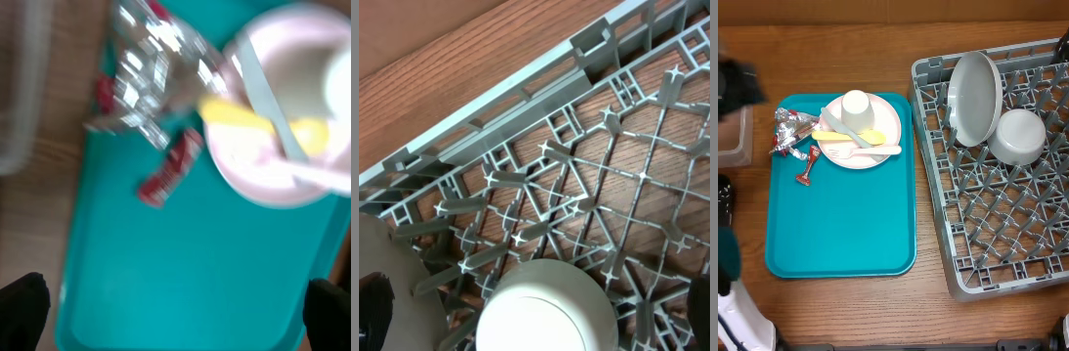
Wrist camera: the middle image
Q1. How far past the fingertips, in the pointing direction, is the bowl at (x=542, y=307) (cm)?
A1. 9.8

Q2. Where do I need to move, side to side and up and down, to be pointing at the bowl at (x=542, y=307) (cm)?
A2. 0.2 right, then 11.3 down

